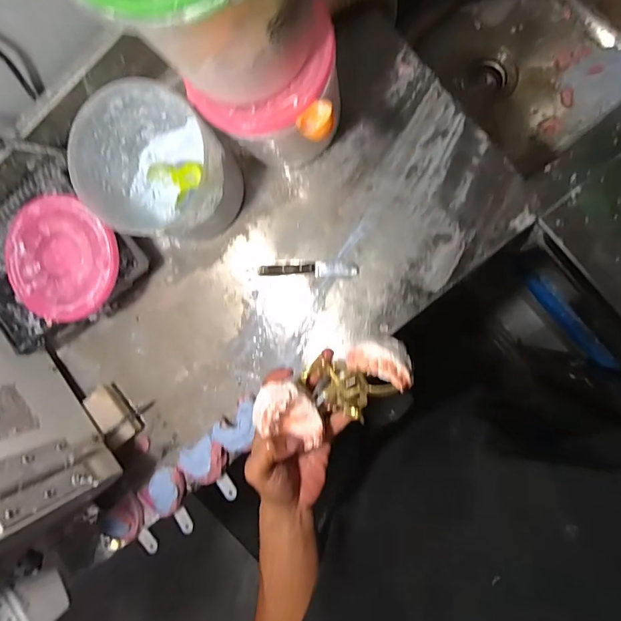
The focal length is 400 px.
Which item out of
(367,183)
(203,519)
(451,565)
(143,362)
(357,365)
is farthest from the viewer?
(203,519)

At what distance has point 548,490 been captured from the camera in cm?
26.0

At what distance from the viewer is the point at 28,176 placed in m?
0.564

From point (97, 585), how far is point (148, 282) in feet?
5.314

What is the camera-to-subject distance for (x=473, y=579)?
237 mm

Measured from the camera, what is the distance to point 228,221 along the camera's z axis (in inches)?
22.76

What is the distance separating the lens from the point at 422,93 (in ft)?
1.744

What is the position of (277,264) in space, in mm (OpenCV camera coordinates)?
(-48, -67, 581)

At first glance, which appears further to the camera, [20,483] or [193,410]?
[193,410]

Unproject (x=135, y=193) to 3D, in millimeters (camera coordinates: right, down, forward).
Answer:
(-239, -160, 550)

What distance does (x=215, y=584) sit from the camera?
64.11 inches

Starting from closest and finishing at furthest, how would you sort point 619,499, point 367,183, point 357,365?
point 619,499 < point 357,365 < point 367,183

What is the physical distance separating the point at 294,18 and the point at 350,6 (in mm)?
252

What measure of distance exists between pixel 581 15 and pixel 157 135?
80.8 centimetres

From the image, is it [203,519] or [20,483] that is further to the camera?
[203,519]

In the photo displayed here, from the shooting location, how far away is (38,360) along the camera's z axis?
577 mm

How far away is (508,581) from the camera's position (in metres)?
0.219

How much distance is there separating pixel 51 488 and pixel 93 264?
0.257 m

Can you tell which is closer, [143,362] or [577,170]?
[577,170]

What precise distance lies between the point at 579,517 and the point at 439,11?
0.889 meters

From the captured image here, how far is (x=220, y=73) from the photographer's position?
34.6 centimetres

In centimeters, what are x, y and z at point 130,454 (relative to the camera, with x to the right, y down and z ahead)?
(-27.5, 22.0, 61.5)

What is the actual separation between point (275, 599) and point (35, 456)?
29.2 cm
